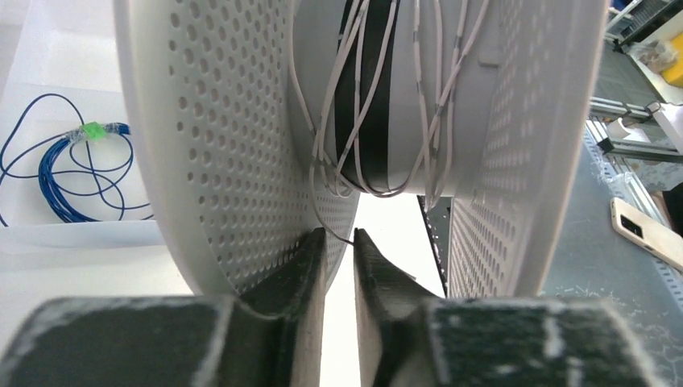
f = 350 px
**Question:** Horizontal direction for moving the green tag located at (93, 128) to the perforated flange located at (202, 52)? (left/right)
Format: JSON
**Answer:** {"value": "right"}

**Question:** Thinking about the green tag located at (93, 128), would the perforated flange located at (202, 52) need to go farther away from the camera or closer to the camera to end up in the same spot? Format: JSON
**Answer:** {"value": "farther"}

